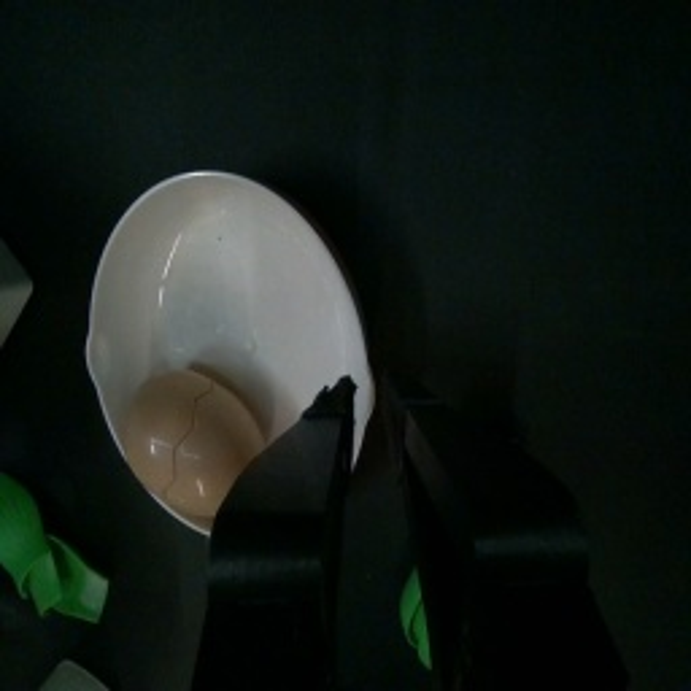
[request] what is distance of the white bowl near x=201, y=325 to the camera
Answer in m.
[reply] 0.195
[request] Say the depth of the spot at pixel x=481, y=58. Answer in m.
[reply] 0.154
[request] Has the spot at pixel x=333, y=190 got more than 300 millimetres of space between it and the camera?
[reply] Nope.
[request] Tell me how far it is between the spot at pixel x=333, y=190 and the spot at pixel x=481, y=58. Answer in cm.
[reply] 6.6
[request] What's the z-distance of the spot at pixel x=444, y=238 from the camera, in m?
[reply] 0.168
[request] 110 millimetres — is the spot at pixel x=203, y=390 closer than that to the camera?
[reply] Nope.
